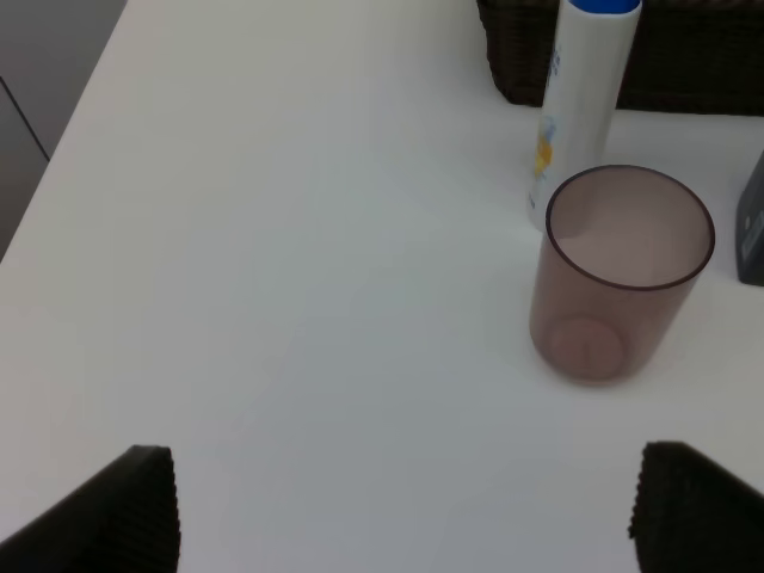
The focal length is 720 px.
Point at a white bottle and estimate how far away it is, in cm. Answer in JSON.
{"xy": [595, 29], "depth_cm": 35.0}
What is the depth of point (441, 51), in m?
0.550
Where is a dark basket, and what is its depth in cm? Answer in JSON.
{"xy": [696, 62], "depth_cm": 46.0}
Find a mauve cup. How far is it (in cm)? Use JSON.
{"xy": [627, 247], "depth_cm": 36.9}
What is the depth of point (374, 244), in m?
0.443
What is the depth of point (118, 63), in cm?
56.3
